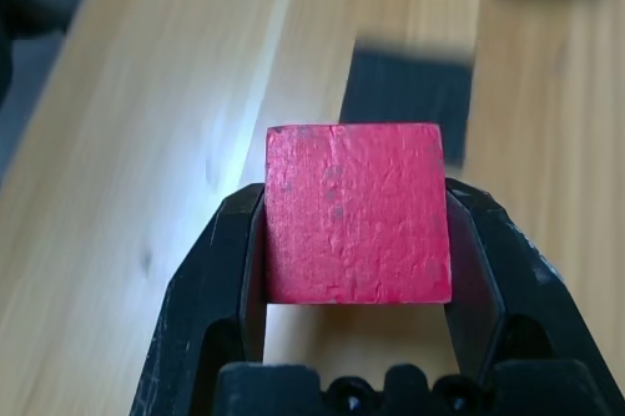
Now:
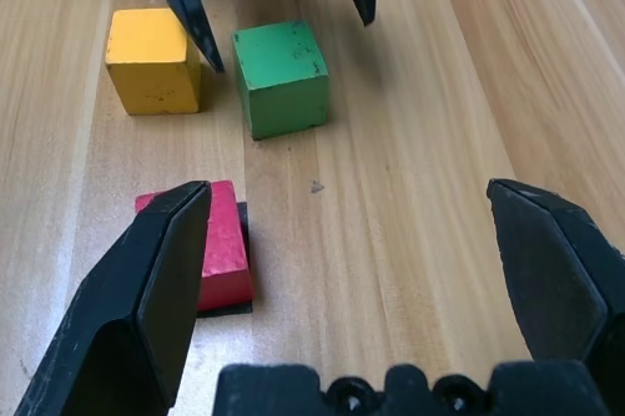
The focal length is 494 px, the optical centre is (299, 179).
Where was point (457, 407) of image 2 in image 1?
on the gripper
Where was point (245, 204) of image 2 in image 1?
[471, 59]
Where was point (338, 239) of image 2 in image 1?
[579, 126]
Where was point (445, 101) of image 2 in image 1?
out of view
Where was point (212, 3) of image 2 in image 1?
out of view
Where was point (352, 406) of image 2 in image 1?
on the gripper
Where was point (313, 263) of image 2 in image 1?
[543, 145]
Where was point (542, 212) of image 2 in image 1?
on the gripper
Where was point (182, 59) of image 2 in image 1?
out of view
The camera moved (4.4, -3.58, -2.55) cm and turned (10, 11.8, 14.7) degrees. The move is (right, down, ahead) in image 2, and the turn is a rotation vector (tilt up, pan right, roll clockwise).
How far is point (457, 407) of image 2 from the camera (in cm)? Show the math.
In image 1: it moves with the camera, so can't triangulate
Depth by eye ≈ 6.0 cm
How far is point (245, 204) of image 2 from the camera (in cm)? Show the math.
In image 1: (471, 59)
Lens distortion: small
Corrected for the turn = (471, 59) rotated by (-10, -11.8, -14.7) degrees = (338, 126)
Parallax in x = 338 - 245 = 93 px
Pixels from centre = 338 - 299 = 39 px
Depth = (focal length * move right - pixels from centre * move ahead) / parallax = (494 * 4.4 - 39 * (-2.55)) / 93 = (2173.6 - (-99.45)) / 93 = 2273.05 / 93 = 24.4 cm
